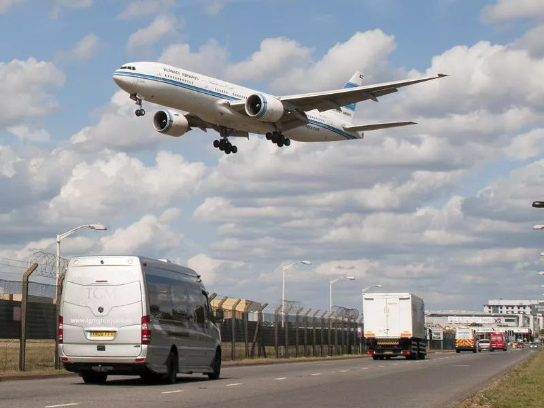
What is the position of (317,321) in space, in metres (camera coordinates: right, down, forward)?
(2.48, 6.46, 49.12)

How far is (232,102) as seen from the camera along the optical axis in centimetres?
4050

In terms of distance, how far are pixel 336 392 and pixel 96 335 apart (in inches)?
179

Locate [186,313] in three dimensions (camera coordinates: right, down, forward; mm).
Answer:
(-1763, 2254, 18531)

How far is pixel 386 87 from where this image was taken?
40.3 m

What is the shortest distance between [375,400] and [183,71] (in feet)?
86.1

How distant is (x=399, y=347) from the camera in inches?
1612

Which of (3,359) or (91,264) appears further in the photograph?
(3,359)

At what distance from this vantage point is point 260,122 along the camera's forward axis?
42.6m

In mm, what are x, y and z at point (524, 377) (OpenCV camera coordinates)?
(6441, 4430, 22875)

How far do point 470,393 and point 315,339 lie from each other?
31563mm

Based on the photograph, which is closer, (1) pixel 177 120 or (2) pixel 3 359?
(2) pixel 3 359

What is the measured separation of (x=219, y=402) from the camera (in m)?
13.5

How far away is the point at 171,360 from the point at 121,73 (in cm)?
2271

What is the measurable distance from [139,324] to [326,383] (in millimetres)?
5008

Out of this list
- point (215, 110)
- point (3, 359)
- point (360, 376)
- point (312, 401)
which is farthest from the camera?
point (215, 110)

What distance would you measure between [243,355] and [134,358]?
23475 millimetres

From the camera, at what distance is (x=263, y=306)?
3612cm

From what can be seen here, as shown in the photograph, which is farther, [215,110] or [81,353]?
[215,110]

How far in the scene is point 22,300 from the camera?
72.2 ft

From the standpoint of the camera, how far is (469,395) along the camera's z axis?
650 inches

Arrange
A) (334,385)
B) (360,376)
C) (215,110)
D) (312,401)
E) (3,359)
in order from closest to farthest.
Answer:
(312,401) < (334,385) < (360,376) < (3,359) < (215,110)

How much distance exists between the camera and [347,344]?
57406mm
